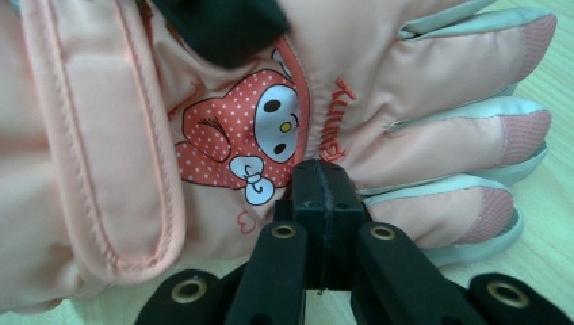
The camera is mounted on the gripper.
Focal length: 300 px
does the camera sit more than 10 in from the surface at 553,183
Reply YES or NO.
NO
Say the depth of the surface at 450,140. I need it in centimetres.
Somewhere near 9.1 cm.
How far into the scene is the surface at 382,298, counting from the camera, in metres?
Roughly 0.055 m from the viewpoint.
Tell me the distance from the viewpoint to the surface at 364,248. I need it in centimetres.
I'd estimate 6.4 cm.
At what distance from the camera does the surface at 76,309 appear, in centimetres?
It's about 11.9 cm away.
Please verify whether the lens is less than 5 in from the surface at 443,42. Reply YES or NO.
YES
